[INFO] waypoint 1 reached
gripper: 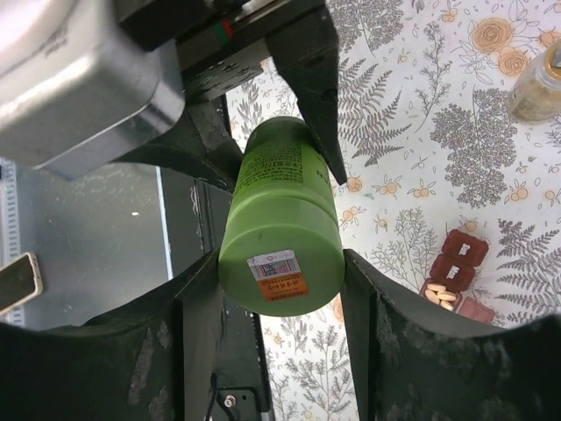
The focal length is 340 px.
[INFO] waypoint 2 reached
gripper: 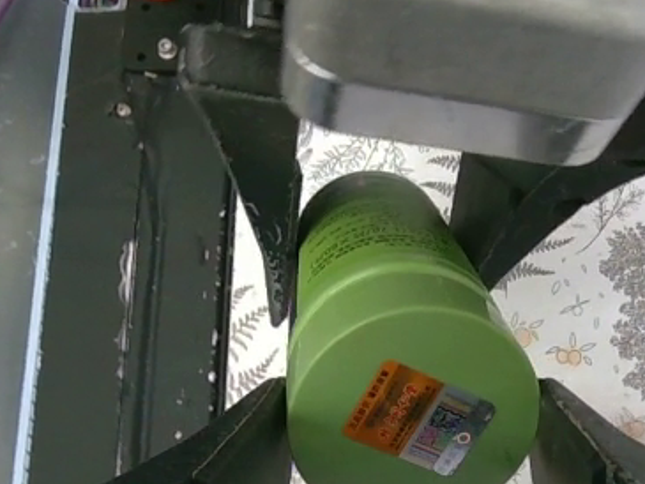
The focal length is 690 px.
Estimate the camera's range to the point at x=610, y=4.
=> 2.6 inches
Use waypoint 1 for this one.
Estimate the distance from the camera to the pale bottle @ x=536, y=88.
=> 11.6 inches
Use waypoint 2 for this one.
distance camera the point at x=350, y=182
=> 8.4 inches
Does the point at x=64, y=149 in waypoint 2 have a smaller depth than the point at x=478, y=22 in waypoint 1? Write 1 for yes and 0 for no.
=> 0
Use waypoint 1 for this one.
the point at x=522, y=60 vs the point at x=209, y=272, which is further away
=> the point at x=522, y=60
